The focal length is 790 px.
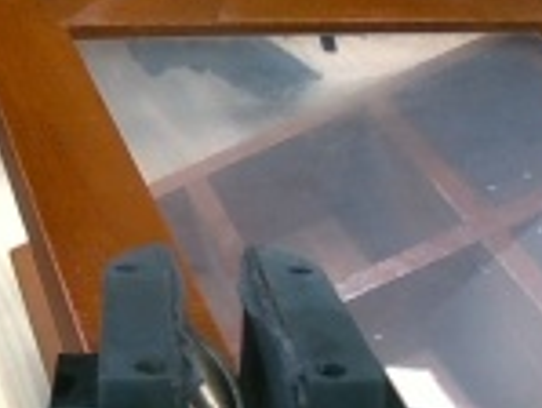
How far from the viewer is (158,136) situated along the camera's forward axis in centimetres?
20.5

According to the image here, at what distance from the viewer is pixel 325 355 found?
0.270ft

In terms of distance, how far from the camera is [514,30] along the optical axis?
12.04 inches

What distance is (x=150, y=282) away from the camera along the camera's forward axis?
98mm

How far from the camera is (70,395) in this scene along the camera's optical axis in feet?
0.277

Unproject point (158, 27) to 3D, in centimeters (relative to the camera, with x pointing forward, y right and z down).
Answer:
(24.0, -3.5, -5.3)

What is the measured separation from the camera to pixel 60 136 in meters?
0.186

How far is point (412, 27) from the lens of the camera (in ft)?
0.936

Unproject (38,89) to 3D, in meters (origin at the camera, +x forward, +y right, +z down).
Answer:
(0.198, -0.060, -0.029)

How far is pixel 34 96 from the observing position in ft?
0.639

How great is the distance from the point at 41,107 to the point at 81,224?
0.140ft

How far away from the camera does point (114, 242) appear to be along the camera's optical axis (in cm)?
16.3

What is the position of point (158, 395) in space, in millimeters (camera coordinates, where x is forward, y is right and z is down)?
(77, -11, 19)
